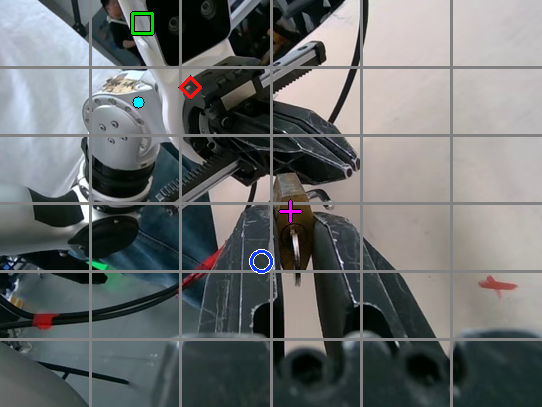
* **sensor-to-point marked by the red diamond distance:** 6.5 inches
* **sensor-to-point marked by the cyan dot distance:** 9.3 inches
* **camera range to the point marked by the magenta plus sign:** 3.5 inches
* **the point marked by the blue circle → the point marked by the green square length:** 5.3 inches
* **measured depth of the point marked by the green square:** 5.9 inches
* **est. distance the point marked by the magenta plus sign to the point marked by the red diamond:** 4.1 inches
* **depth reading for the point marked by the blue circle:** 2.7 inches
